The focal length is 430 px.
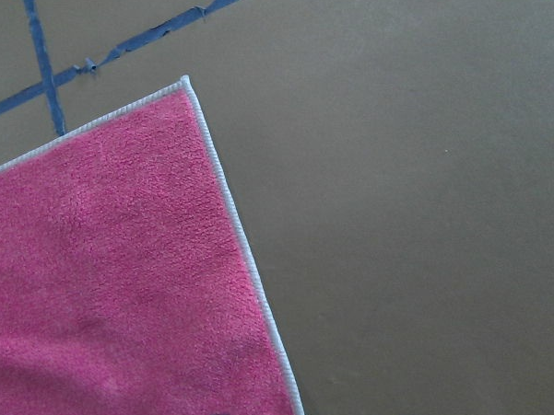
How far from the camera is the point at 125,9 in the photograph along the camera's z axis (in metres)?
0.313

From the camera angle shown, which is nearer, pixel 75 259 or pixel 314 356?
pixel 314 356

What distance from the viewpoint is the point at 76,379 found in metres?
0.276

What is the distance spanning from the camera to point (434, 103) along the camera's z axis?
0.840 ft

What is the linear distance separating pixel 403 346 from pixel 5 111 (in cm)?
32.9

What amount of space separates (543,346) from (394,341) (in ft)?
0.251

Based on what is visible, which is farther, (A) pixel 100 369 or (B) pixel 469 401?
(A) pixel 100 369

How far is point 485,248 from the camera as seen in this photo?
0.239m

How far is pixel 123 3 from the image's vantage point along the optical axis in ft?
1.032

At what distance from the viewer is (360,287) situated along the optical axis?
25.0 centimetres

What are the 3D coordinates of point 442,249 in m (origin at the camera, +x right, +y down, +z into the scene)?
(0.094, 0.024, 0.244)

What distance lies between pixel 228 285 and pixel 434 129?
0.156m

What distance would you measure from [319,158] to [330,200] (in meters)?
0.027

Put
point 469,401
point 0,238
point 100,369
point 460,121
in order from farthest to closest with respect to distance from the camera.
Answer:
point 0,238 → point 100,369 → point 460,121 → point 469,401

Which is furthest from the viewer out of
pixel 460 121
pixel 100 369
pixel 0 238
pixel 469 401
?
pixel 0 238

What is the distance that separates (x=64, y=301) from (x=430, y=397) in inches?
9.35

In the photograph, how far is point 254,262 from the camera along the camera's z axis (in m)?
0.266

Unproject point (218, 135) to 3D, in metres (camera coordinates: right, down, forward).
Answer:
(-0.039, -0.048, 0.284)

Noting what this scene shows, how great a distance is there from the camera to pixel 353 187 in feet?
0.851

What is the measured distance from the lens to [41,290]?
29.2 cm

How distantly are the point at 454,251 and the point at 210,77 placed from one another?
19.2 centimetres

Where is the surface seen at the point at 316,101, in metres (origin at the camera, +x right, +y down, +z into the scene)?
(0.025, -0.068, 0.272)

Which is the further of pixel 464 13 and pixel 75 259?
pixel 75 259
